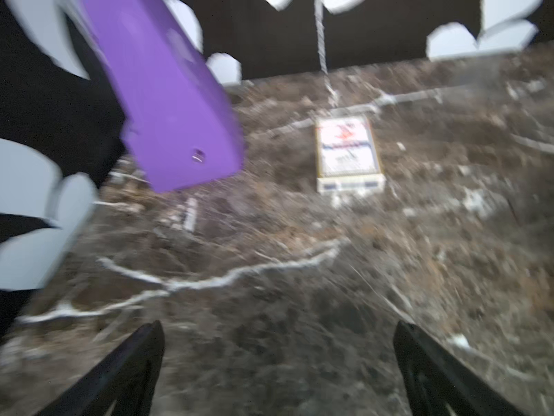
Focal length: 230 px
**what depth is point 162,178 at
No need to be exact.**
0.25 metres or so.

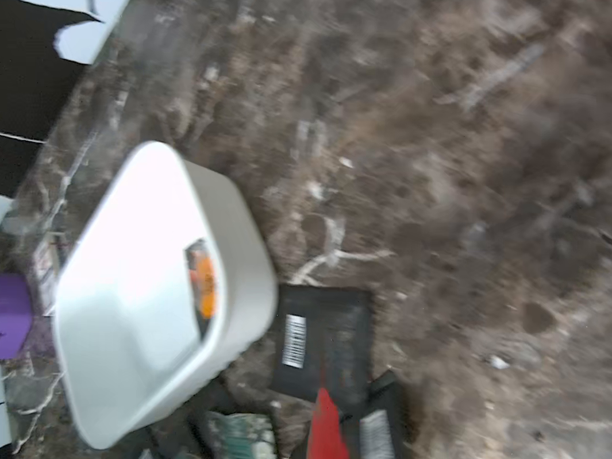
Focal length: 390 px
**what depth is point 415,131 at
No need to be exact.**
0.24 metres or so.

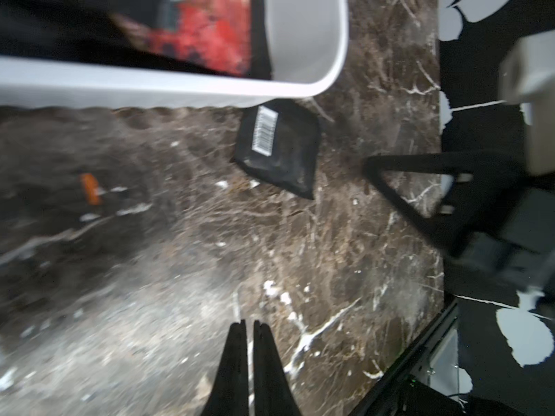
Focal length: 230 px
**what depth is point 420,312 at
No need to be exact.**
0.43 metres or so.

